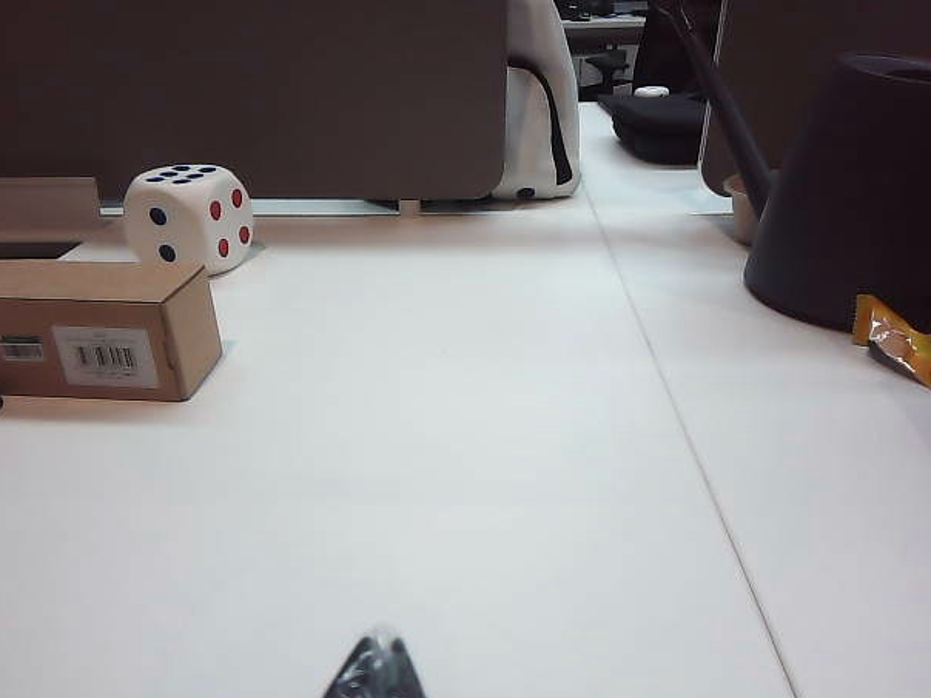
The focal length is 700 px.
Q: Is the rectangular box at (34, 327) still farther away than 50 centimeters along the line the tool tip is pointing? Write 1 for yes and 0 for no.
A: 0
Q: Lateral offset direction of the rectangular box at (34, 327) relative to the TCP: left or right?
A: left
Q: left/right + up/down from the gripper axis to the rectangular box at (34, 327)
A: left: 24.5 centimeters and down: 11.9 centimeters
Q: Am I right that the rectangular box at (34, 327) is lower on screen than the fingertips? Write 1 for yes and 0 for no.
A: 0
